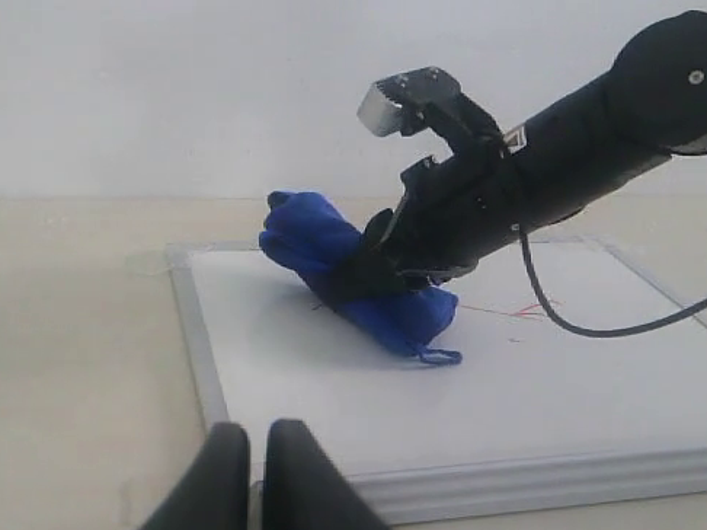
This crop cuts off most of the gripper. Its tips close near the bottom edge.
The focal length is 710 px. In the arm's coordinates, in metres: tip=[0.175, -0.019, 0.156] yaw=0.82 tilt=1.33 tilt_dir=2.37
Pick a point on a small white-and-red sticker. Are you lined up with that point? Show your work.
Small white-and-red sticker: pixel (514, 140)
Spot straight below the gripper: below the picture
Offset right in the picture ≈ 0.139 m
Offset up in the picture ≈ 0.292 m
Picture right, in the arm's axes = (cos(yaw), sin(yaw)) = (cos(0.82), sin(0.82)) = (0.682, 0.731)
Picture up, in the arm's axes = (-sin(yaw), cos(yaw)) = (-0.731, 0.682)
Move = offset right * picture right + offset up * picture up = 0.139 * (0.682, 0.731) + 0.292 * (-0.731, 0.682) = (-0.119, 0.301) m
Target = tip + move = (0.175, -0.019) + (-0.119, 0.301) = (0.056, 0.282) m
Distance to move = sqrt((-0.119)^2 + 0.301^2) = 0.324 m
Lined up (within 0.02 m)? 0.324 >= 0.02, so no
